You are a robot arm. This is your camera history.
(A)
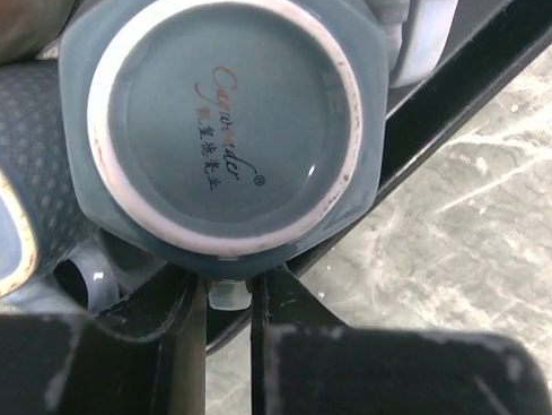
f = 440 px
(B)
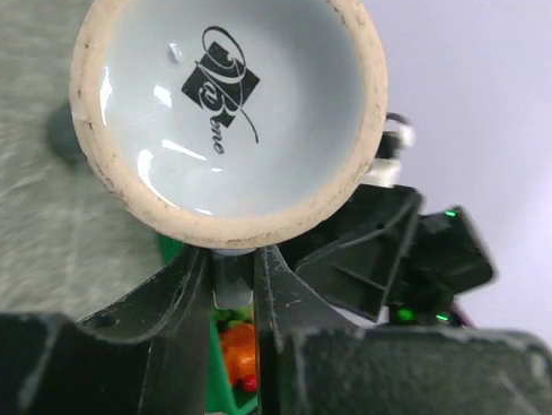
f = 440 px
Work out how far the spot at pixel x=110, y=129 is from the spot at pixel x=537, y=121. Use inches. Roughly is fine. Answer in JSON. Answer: {"value_in": 33}
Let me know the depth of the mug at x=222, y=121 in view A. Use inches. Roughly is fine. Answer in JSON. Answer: {"value_in": 3}
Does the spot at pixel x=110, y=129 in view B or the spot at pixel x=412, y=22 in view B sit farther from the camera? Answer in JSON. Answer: {"value": "spot at pixel x=412, y=22 in view B"}
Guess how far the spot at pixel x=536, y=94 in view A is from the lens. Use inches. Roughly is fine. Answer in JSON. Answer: {"value_in": 8}
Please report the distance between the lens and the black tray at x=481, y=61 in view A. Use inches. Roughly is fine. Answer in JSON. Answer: {"value_in": 7}
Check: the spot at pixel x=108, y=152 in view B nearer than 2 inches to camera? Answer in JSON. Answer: {"value": false}
